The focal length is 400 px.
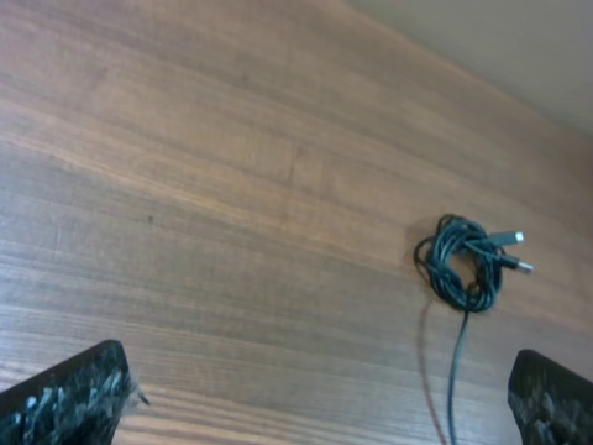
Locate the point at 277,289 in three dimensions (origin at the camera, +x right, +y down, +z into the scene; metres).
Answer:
(-0.013, 0.048, 0.288)

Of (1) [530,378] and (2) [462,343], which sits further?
(2) [462,343]

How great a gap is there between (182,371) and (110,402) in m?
0.158

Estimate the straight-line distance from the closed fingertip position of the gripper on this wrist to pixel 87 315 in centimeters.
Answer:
18.6

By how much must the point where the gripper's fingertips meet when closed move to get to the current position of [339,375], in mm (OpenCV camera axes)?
(24, 72, 180)

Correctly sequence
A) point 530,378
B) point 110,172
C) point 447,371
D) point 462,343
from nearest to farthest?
point 530,378 < point 110,172 < point 447,371 < point 462,343

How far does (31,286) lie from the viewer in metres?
0.229

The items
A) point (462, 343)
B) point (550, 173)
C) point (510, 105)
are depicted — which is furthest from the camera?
point (510, 105)

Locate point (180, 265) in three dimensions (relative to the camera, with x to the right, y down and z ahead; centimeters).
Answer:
(-7.5, 2.8, 26.8)

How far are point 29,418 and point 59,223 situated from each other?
0.212 meters

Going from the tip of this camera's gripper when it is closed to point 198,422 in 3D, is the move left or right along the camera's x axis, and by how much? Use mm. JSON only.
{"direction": "left", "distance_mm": 61}

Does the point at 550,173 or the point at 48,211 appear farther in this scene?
the point at 550,173

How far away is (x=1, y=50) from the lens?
0.957 feet

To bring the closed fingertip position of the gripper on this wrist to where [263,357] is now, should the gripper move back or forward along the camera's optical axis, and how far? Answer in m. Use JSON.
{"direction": "forward", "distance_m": 0.165}

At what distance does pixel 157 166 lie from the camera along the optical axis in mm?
297

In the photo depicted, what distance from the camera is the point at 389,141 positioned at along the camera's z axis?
0.424 metres

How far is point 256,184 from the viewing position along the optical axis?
1.067 ft

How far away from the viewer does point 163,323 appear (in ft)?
0.811

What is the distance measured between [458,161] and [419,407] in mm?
291

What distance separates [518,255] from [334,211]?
0.229m

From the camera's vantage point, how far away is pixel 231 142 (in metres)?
0.336

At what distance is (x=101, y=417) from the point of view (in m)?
0.087

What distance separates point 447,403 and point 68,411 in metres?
0.291

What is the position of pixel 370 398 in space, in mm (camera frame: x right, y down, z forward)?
(51, 123, 275)

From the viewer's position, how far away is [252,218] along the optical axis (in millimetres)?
308

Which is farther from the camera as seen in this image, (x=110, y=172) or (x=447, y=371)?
(x=447, y=371)

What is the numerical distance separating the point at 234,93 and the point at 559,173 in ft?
1.583
